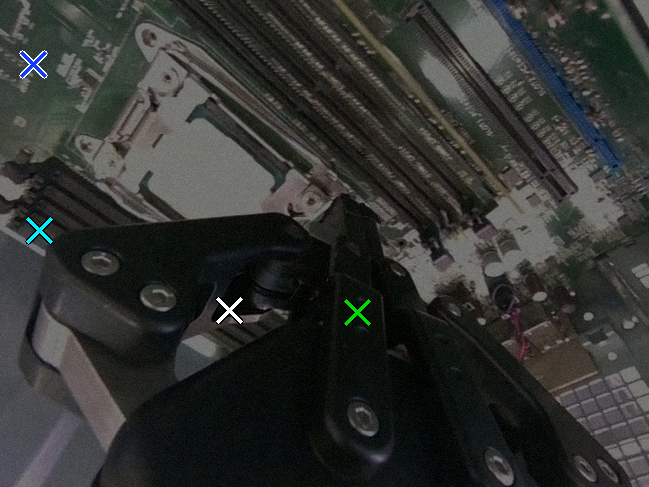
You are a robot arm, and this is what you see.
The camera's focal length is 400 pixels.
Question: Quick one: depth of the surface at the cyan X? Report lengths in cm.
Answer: 19.3

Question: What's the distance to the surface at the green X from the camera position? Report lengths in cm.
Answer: 8.7

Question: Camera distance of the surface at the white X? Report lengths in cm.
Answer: 10.1

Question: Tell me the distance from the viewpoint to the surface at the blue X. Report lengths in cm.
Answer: 14.9

